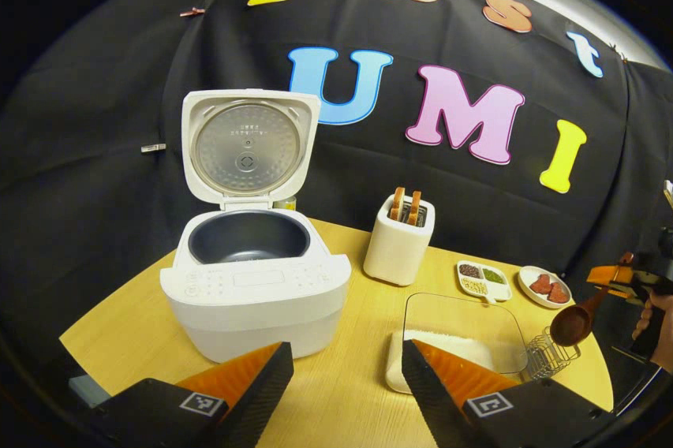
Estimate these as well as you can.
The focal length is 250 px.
Distance, the rice tray @ (461,321) to the toaster @ (398,240) (inches)? Number only.
10

Check whether the width of the toaster is under 12 inches. Answer yes or no.
yes

What is the depth value of the rice cooker (inches)? Number only.
9

